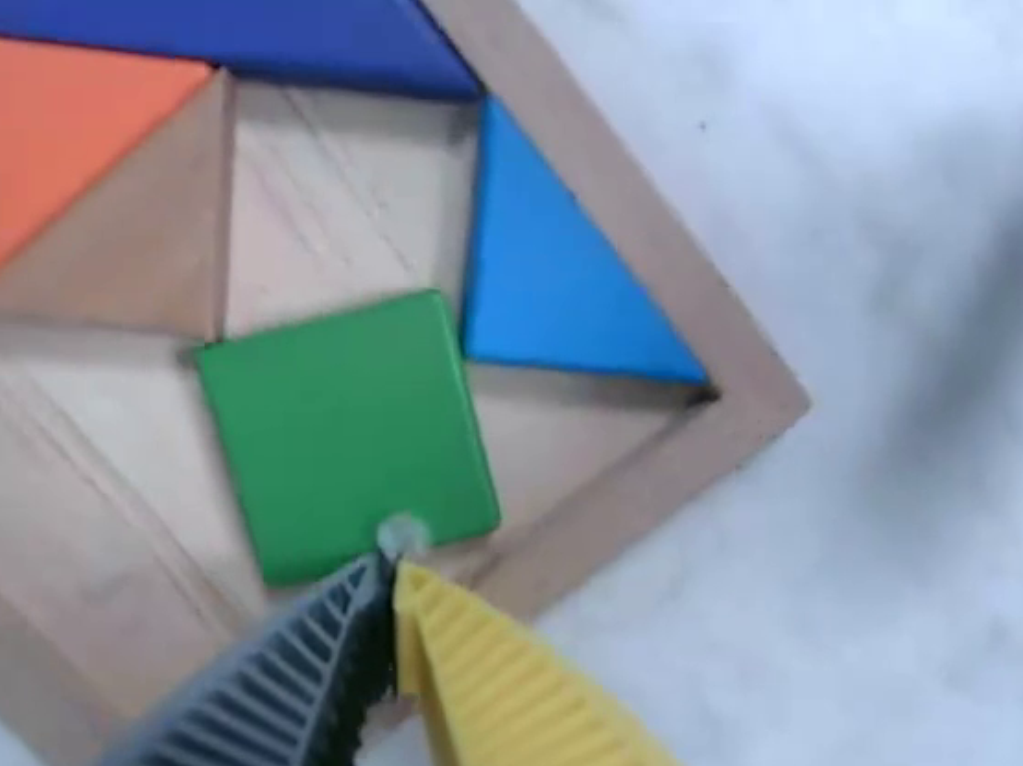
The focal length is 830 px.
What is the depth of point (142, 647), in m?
0.129
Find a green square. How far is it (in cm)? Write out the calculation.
Location: (351, 437)
Endpoints: (228, 471), (472, 407)
Apparent size = sqrt((472 - 228)^2 + (471 - 407)^2) = 252 px
Physical size ≈ 3.7 cm
Depth = focal length * physical size / apparent size = 830 * 3.7 / 252 = 12.2 cm
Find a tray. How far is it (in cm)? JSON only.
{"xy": [671, 269], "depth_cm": 11.4}
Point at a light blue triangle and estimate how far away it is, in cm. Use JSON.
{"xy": [561, 269], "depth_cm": 11.2}
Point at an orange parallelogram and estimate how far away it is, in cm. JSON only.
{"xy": [0, 159], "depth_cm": 10.7}
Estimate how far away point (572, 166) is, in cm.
11.0
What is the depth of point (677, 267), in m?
0.114
